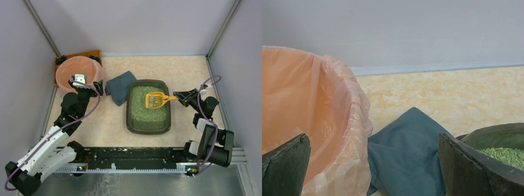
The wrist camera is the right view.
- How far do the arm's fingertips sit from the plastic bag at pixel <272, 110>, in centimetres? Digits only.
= 25.9
